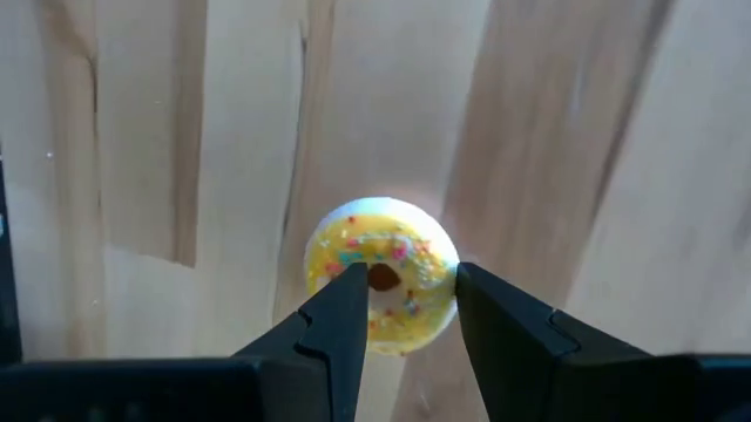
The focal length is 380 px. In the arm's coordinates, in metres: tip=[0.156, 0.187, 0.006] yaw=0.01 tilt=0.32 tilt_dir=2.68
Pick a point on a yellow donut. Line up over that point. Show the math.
Yellow donut: pixel (387, 253)
Spot straight below the gripper: (418, 276)
Error right in the picture ≈ -0.008 m
Error up in the picture ≈ 0.009 m
Picture right, in the arm's axes = (cos(yaw), sin(yaw)) = (cos(0.01), sin(0.01)) = (1.000, 0.010)
Picture up, in the arm's axes = (-sin(yaw), cos(yaw)) = (-0.010, 1.000)
Move = error right * picture right + error up * picture up = -0.008 * (1.000, 0.010) + 0.009 * (-0.010, 1.000) = (-0.008, 0.009) m
Target = tip + move = (0.156, 0.187) + (-0.008, 0.009) = (0.148, 0.196) m
Distance to move = sqrt((-0.008)^2 + 0.009^2) = 0.012 m
Lined up before moving (within 0.02 m)? 0.012 < 0.02, so yes
